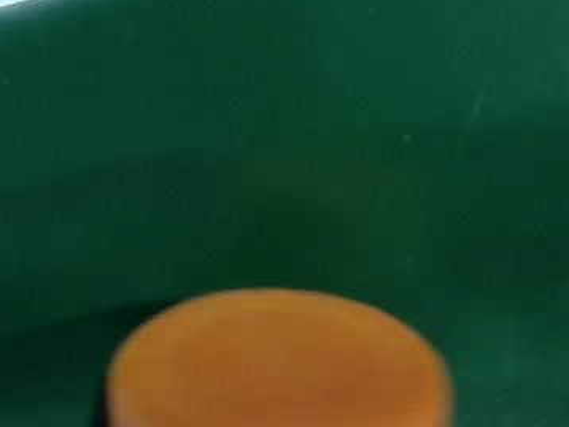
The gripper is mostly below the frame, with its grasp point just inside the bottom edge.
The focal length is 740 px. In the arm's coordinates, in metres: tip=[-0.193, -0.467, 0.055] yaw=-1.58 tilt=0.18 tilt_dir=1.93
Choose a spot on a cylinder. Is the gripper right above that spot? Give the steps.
Cylinder: at (270, 408)
Spot straight below the gripper: (252, 414)
Gap right in the image ≈ 0.007 m
Gap up in the image ≈ 0.022 m
Image right, in the arm's axes = (cos(yaw), sin(yaw)) = (cos(-1.58), sin(-1.58)) = (-0.009, -1.000)
Image up, in the arm's axes = (-sin(yaw), cos(yaw)) = (1.000, -0.009)
Move = gap right × image right + gap up × image up = 0.007 × (-0.009, -1.000) + 0.022 × (1.000, -0.009) = (0.022, -0.007) m
Target = tip + move = (-0.193, -0.467) + (0.022, -0.007) = (-0.171, -0.474) m
Distance to move = √(0.022² + (-0.007)²) = 0.023 m
Lined up (within 0.02 m)? 0.023 ≥ 0.02, so no
